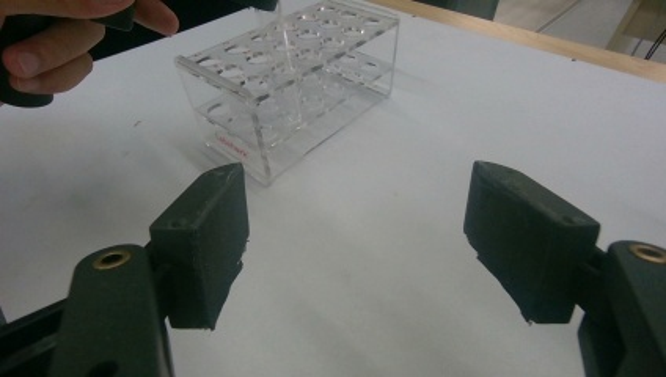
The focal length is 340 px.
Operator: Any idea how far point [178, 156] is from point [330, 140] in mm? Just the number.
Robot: 121
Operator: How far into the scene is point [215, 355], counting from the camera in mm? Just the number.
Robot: 166
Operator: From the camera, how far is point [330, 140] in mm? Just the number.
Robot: 277
